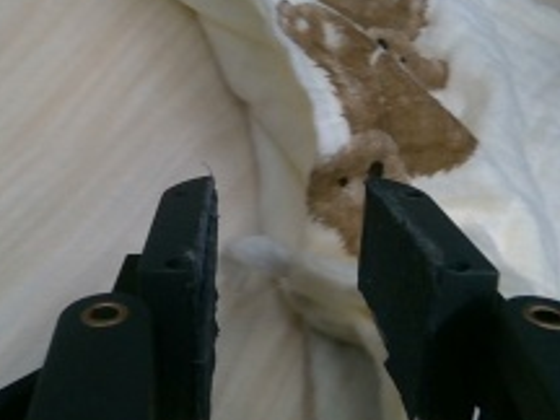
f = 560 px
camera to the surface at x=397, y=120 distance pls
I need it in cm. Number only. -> 18.1
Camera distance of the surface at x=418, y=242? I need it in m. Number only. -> 0.082
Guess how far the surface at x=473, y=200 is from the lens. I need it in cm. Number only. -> 17.1
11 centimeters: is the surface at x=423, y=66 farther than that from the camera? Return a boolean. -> true
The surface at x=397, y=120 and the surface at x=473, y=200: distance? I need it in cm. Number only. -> 3.4
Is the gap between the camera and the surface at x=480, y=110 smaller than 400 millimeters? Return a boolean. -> true
